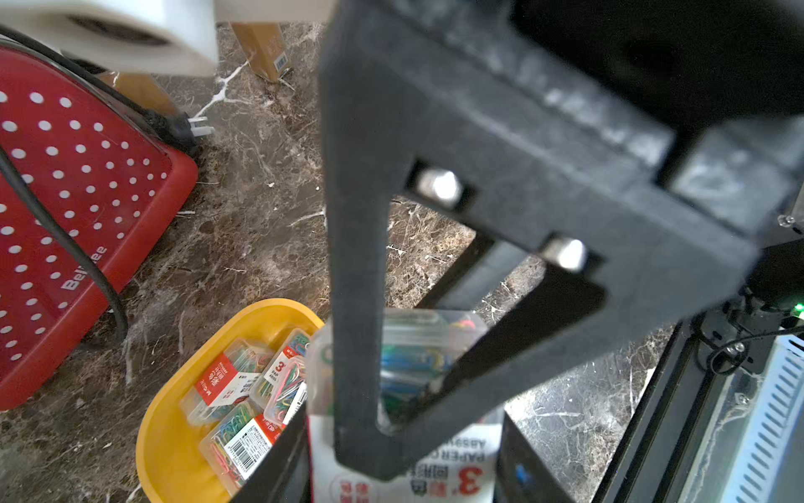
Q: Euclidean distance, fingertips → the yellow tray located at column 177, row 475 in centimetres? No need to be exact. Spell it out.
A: twenty-four centimetres
